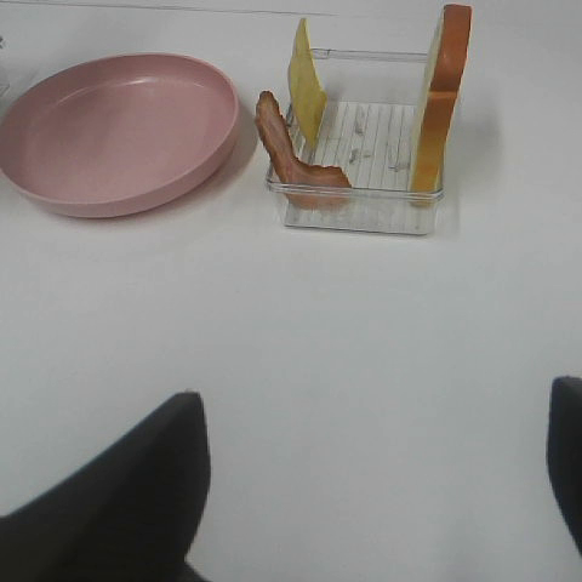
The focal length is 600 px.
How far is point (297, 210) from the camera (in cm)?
47.2
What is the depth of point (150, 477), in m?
0.092
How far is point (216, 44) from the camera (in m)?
0.656
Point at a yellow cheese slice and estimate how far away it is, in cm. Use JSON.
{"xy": [308, 96], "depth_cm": 53.7}
